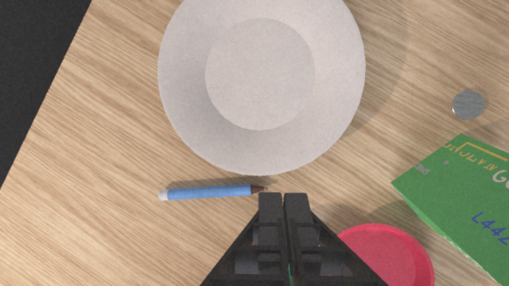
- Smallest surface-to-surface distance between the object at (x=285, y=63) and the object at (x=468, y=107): 2.6 inches
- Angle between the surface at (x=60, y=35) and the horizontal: 90 deg
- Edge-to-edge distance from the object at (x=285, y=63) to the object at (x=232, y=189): 0.6 inches
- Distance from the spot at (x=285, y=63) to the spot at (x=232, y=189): 4.1 inches
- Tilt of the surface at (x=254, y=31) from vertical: 90 deg
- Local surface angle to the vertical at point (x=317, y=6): 69 deg
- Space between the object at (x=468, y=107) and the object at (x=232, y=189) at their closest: 5.6 inches
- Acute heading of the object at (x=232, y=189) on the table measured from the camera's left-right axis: 6 deg
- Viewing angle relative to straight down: 9 deg
